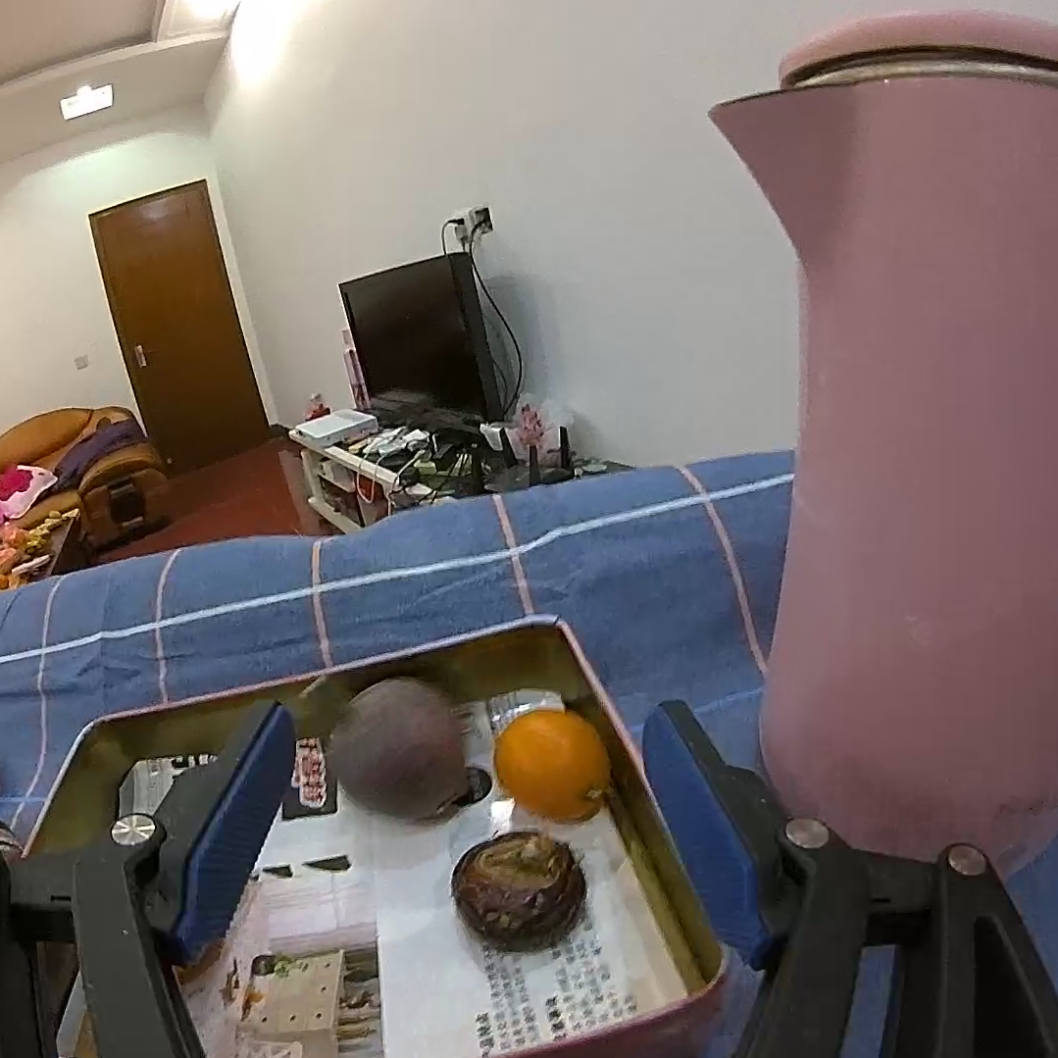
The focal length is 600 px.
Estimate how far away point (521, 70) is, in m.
1.069
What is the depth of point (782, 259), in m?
0.824
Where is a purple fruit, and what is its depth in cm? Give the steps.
Position in the image: (401, 749)
Opposite edges: (327, 754), (464, 748)
Span in the image = √((464 - 327)² + (754 - 748)²) = 137 px
True span ≈ 4.4 cm
Depth = focal length · true span / span in the image = 600 · 4.4 / 137 = 19.3 cm
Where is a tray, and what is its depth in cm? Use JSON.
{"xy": [146, 739], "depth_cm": 21.7}
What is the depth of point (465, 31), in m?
1.125
